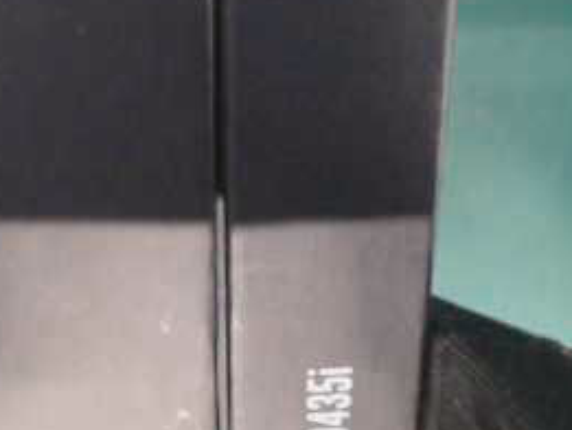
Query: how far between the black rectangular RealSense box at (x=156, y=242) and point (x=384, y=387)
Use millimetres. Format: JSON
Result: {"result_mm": 29}
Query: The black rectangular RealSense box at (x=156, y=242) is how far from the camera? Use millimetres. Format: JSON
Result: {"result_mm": 136}
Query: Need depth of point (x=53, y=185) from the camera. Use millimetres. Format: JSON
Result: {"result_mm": 133}
